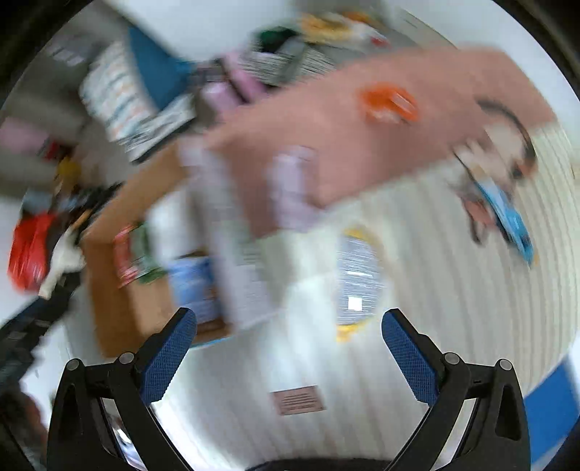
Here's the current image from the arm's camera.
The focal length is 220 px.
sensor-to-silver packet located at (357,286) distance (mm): 279
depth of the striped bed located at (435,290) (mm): 248
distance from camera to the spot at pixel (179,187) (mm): 334
